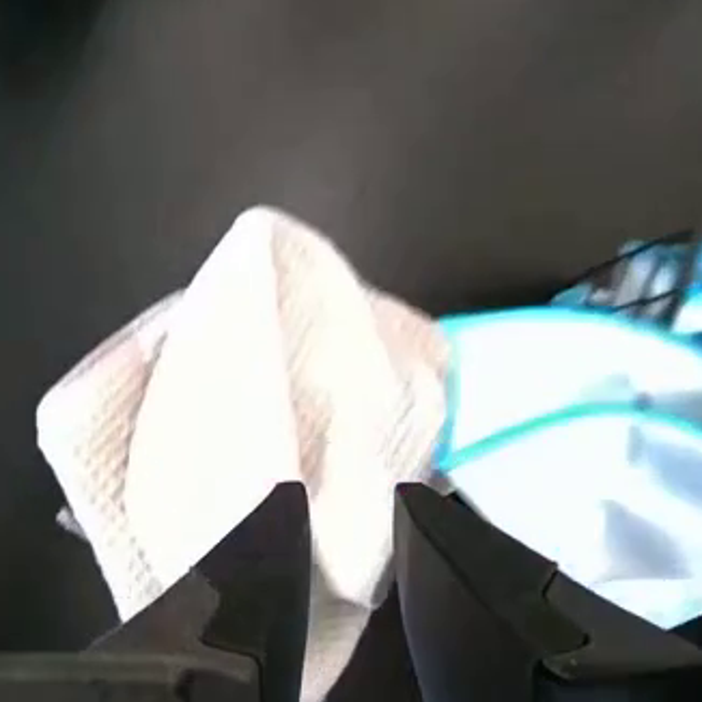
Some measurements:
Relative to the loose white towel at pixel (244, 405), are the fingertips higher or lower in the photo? The fingertips are lower in the photo.
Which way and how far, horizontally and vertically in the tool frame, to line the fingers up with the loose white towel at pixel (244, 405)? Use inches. Shift 1.2in left and 2.1in down.
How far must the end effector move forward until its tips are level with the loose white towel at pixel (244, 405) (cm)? Approximately 18.5cm.
